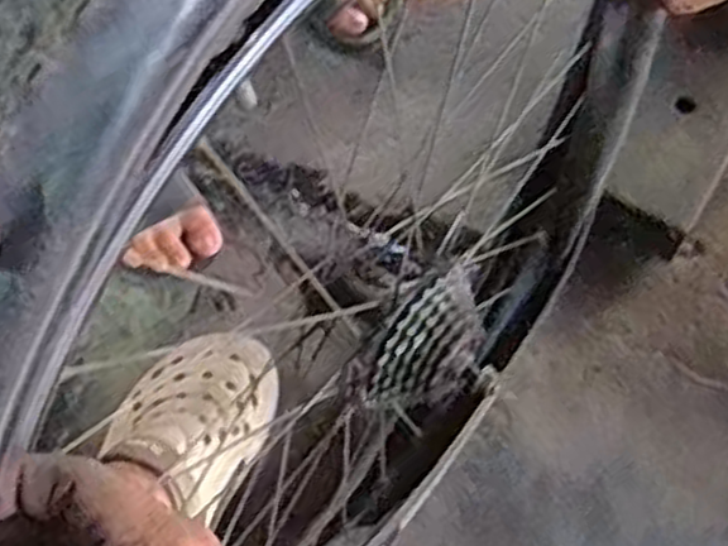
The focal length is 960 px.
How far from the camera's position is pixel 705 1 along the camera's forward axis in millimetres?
563

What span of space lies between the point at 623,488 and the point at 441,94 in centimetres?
42.2

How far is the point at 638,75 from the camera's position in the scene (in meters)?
0.668

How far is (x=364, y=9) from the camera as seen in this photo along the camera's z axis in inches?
39.65

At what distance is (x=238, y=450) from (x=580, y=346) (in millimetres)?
322

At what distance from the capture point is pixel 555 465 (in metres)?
0.828

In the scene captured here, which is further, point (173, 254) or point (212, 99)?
point (173, 254)

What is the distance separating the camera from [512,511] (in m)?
0.814

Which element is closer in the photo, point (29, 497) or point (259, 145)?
point (29, 497)

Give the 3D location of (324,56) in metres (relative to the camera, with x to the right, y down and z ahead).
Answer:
(-0.041, -0.229, 1.011)

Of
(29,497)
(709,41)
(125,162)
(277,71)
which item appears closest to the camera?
(125,162)

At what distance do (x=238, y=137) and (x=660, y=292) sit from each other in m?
0.452

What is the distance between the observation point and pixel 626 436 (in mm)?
837

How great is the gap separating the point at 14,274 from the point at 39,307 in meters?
0.012

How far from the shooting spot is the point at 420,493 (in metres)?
0.775

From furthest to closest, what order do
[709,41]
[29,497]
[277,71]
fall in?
[277,71] → [709,41] → [29,497]

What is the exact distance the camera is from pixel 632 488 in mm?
817

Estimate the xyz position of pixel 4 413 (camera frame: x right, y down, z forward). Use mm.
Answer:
(-106, 42, 290)

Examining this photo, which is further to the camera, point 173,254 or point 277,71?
point 277,71

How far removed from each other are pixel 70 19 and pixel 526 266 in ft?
1.970

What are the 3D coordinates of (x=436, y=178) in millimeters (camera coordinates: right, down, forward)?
(72, -93, 935)

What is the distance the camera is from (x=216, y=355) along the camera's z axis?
82.5 centimetres

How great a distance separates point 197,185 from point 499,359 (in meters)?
0.362
